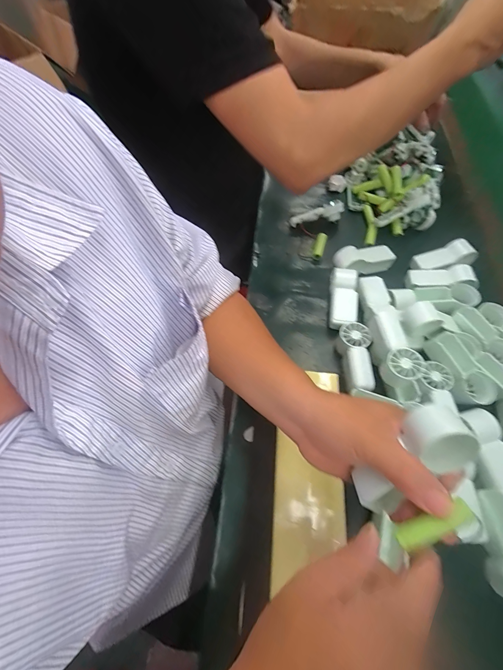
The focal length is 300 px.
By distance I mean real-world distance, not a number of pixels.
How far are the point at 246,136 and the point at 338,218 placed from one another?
0.23 metres

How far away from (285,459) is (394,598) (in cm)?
17.9

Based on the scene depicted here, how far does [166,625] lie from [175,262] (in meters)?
0.53

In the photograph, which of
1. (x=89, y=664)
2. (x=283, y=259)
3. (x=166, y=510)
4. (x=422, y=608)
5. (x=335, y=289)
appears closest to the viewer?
(x=422, y=608)

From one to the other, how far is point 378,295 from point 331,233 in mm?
165

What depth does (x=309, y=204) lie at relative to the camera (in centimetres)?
57.2

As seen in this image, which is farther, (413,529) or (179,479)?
(179,479)

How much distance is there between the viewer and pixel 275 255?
51.5 centimetres

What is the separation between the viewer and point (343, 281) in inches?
17.42

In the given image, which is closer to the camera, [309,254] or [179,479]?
[179,479]

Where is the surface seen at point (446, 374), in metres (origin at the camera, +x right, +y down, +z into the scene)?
(0.240, 0.049, 0.374)

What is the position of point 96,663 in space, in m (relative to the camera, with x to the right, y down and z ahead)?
(-0.388, 0.824, 0.761)

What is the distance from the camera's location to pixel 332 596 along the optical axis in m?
0.18

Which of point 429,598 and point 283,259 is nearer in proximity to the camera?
point 429,598

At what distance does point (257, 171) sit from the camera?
57.8 cm

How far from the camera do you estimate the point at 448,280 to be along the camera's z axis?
44.8 cm

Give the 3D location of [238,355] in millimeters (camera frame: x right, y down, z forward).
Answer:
(-13, 21, 308)

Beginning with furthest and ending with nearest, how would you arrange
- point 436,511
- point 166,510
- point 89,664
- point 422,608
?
point 89,664 → point 166,510 → point 436,511 → point 422,608

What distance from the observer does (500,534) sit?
0.29 metres

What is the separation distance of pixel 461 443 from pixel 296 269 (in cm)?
34.6

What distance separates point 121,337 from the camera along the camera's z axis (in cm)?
28.0

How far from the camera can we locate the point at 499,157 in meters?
0.85

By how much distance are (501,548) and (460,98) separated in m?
1.08
